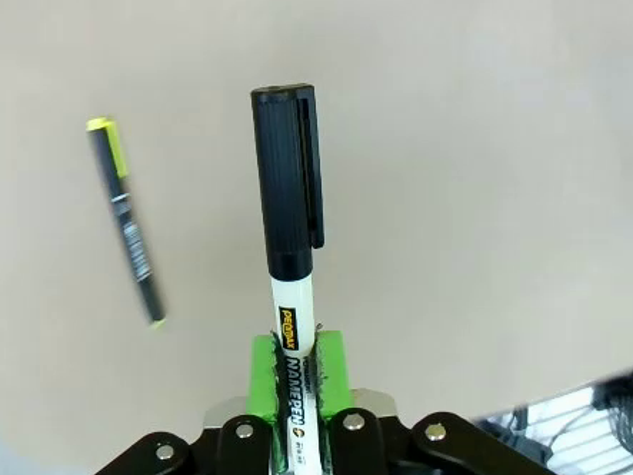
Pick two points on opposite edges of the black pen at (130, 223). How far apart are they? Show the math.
Real size ≈ 13.4 cm
Endpoints: (98, 117), (161, 321)
Size in the image = √((161 - 98)² + (321 - 117)²) = 214 px
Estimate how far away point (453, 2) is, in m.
0.253
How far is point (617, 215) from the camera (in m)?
0.276
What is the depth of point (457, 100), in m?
0.269
